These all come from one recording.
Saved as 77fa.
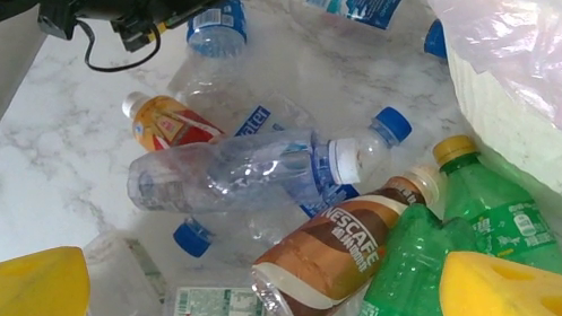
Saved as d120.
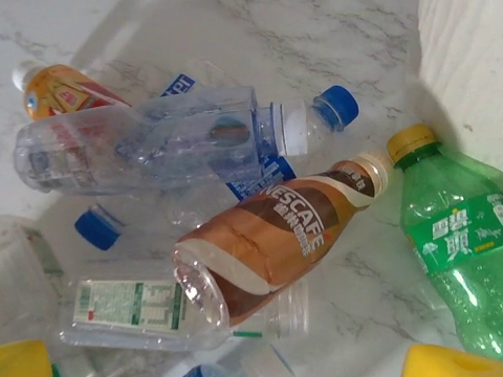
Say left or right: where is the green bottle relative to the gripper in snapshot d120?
right

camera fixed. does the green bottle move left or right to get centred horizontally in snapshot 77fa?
left

